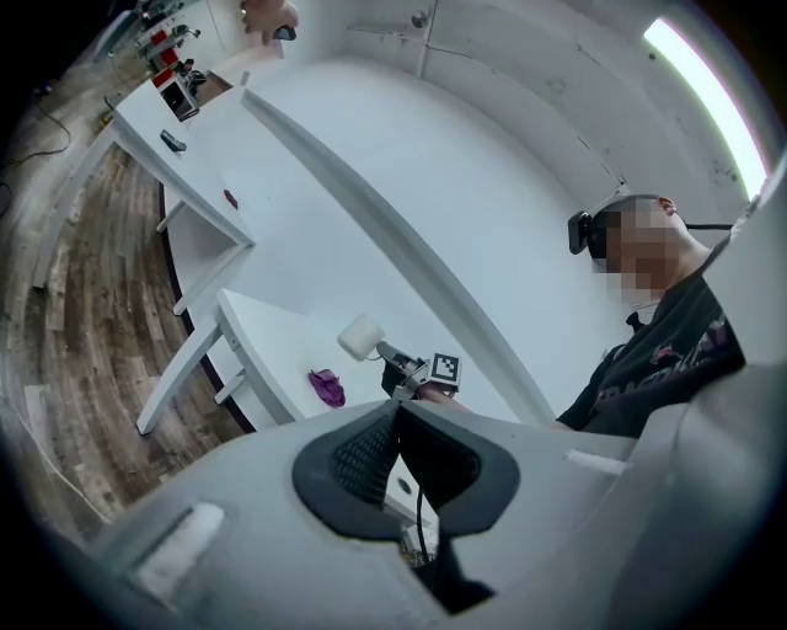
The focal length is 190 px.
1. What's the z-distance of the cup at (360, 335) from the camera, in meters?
0.417
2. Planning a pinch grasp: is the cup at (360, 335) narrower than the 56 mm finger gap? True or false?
False
